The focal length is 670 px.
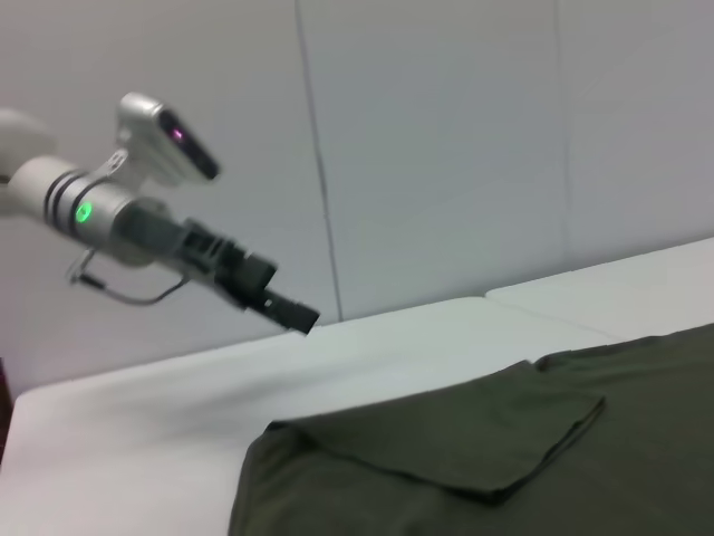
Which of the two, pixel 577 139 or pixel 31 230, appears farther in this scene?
pixel 577 139

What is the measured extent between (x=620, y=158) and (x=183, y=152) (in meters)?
0.752

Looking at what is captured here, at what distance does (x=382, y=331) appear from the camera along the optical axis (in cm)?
84.0

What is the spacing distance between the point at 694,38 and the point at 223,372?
0.886 meters

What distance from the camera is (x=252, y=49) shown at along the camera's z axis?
2.659 feet

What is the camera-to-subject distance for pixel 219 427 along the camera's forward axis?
0.601 metres

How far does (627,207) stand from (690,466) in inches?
28.10

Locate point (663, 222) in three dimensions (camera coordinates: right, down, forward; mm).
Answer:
(490, -77, 1117)

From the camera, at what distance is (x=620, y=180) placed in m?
1.068

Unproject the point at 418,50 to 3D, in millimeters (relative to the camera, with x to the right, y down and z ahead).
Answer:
(72, -288, 893)

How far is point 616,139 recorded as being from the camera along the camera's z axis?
1049 mm

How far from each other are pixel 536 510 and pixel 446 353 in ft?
1.088

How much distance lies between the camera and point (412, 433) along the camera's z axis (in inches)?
20.66

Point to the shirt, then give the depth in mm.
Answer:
[479,446], 493 mm

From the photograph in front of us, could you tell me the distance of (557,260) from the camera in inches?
41.16

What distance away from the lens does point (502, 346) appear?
2.399ft

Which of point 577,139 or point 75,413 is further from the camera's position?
point 577,139

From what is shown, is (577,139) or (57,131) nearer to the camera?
(57,131)
